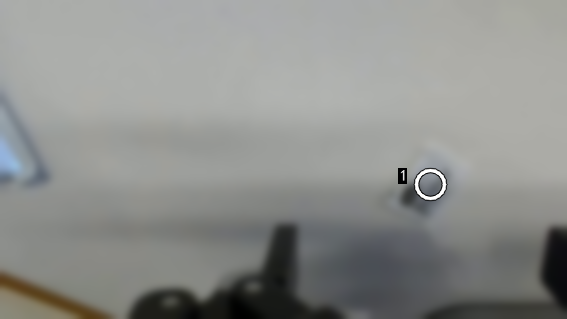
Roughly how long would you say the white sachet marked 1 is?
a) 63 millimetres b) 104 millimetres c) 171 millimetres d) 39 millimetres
d
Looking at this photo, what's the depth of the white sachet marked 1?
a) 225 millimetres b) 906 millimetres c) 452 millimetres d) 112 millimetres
a
